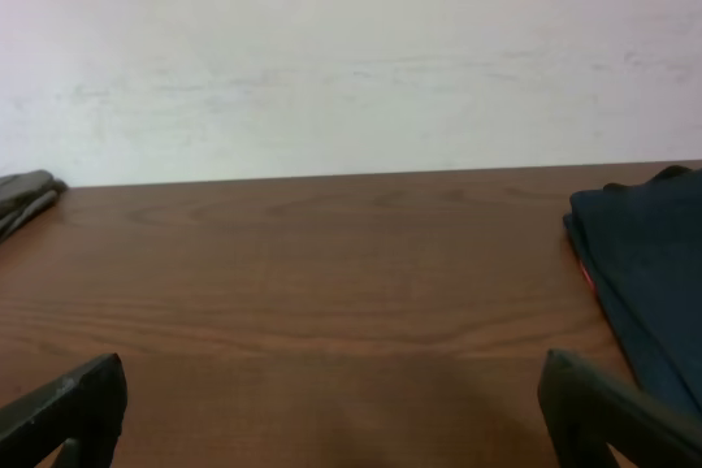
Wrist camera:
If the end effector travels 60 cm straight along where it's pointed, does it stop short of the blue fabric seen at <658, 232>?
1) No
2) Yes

1

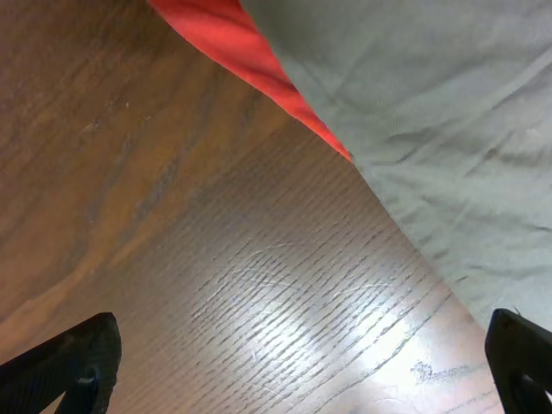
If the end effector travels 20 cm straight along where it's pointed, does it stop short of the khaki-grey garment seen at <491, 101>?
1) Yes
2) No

2

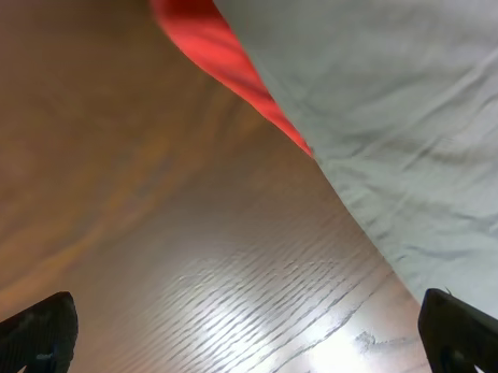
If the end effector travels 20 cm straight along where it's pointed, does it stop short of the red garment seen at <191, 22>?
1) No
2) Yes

1

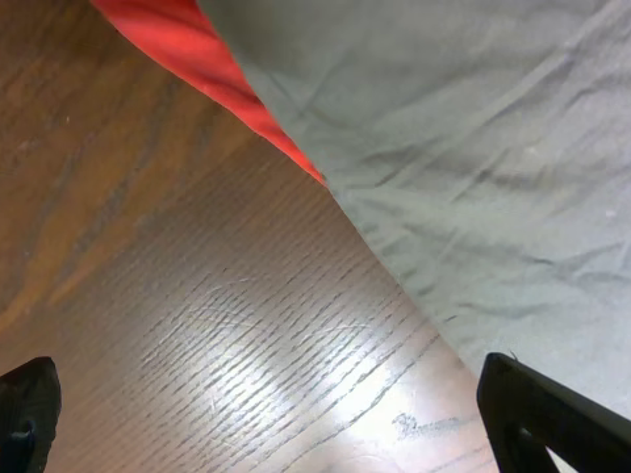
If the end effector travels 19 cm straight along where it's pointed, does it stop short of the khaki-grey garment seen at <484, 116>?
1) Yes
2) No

2

